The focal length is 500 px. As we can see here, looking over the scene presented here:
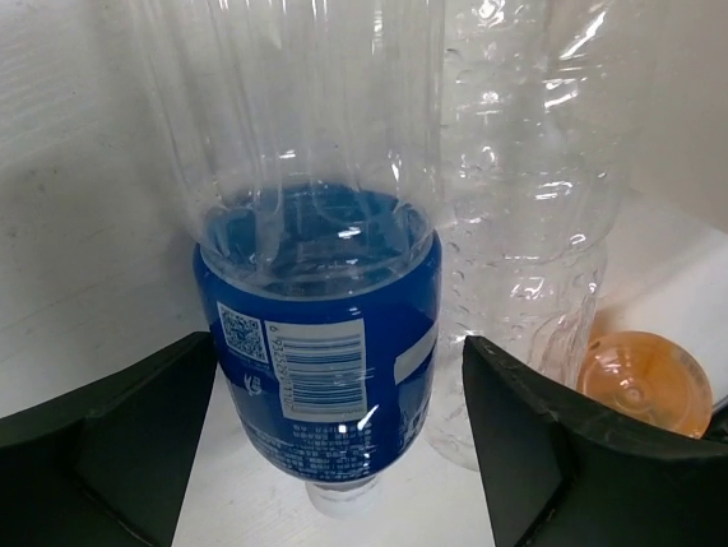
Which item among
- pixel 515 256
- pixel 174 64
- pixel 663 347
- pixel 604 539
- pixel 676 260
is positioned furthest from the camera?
pixel 676 260

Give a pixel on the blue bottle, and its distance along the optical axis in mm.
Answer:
(319,360), 112 mm

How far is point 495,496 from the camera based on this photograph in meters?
0.11

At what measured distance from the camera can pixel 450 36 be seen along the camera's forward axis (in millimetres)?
158

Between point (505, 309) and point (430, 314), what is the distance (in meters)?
0.13

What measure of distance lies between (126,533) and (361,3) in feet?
0.46

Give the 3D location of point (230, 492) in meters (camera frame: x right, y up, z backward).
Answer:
(-0.059, -0.096, -0.215)

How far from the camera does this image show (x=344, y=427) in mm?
122

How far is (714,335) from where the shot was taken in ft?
1.27

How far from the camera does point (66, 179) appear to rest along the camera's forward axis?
4.98 inches

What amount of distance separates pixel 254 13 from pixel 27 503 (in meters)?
0.12

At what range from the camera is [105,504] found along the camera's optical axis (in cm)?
8.5

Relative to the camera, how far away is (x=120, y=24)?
0.12m

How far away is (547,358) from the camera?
0.27 meters

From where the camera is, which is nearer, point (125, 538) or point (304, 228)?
point (125, 538)

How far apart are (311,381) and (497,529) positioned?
0.176 ft

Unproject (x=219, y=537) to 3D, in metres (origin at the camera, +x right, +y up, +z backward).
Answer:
(-0.067, -0.123, -0.227)

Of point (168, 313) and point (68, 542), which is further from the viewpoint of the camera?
point (168, 313)
